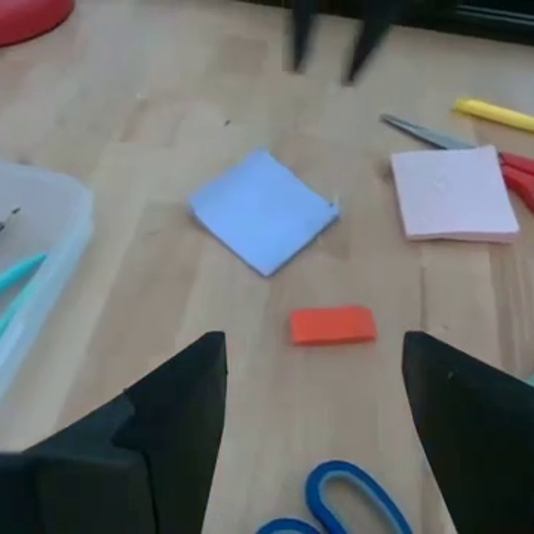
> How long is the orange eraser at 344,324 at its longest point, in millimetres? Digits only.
49
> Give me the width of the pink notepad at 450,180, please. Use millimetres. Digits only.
76
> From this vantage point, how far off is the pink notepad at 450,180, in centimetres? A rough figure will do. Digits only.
34
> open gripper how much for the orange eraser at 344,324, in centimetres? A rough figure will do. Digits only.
2
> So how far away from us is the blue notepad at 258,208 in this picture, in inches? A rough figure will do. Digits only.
13
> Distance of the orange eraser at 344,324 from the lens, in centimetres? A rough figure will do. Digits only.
28
